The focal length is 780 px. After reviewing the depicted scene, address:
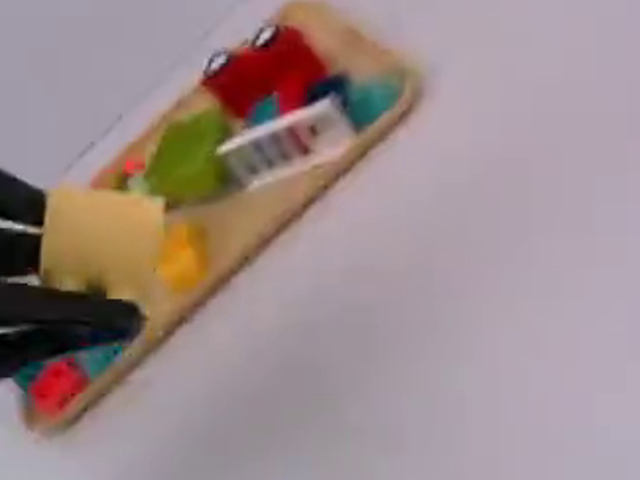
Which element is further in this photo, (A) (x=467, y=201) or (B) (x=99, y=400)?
(B) (x=99, y=400)

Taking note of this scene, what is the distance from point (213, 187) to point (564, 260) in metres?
0.29

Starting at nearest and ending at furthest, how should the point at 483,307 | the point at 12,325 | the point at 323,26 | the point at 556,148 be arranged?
1. the point at 12,325
2. the point at 483,307
3. the point at 556,148
4. the point at 323,26

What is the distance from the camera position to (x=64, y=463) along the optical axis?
0.53m

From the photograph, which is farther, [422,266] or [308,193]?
[308,193]

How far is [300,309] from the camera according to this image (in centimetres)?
47.5

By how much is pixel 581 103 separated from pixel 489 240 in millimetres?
101

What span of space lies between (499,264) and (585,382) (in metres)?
0.09

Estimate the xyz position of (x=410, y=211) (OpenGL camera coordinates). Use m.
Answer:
(0.055, 0.017, -0.469)

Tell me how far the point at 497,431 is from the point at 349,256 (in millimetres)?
164

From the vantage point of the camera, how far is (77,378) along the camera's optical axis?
54.9 cm

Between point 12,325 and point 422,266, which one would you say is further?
point 422,266

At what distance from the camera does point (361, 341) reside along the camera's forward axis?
1.410 ft

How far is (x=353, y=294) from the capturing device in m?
0.46

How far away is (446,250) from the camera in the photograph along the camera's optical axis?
431 mm

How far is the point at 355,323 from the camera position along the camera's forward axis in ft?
1.44

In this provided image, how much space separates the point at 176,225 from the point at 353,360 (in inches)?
8.33

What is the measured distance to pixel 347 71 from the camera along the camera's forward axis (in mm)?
605

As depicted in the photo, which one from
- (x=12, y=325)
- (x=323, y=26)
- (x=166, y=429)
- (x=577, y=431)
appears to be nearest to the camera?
(x=12, y=325)

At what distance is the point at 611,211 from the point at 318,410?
0.18 m

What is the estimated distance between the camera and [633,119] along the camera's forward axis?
40.7 centimetres

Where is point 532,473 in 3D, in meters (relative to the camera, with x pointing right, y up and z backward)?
(0.090, -0.098, -0.325)

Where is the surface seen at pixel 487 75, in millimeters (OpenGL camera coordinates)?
(111, 109, -504)
